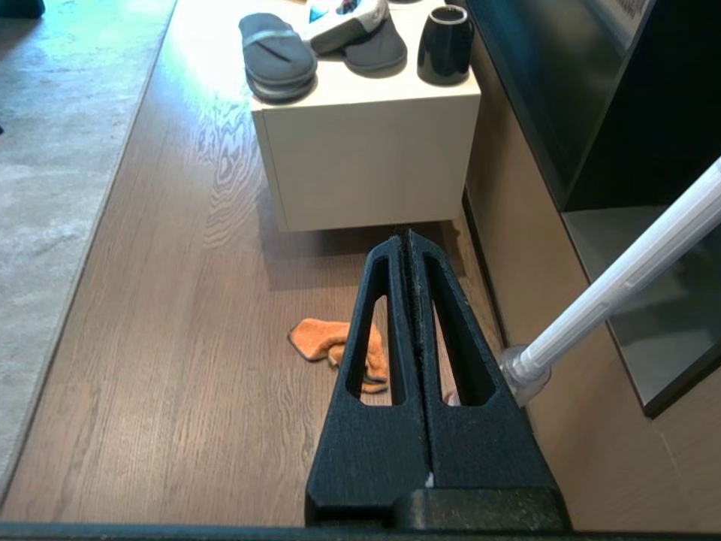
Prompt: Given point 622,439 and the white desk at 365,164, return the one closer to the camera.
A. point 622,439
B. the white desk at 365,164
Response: A

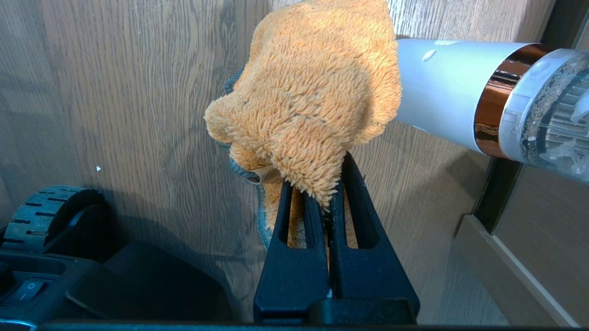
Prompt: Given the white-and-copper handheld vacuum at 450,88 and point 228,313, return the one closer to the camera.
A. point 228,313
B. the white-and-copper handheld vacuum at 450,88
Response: B

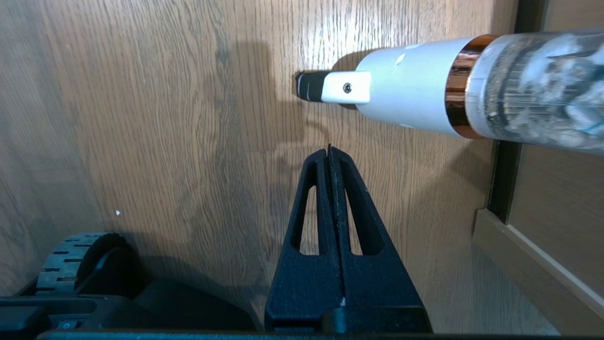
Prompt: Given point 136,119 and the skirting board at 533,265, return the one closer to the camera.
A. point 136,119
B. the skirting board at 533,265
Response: B

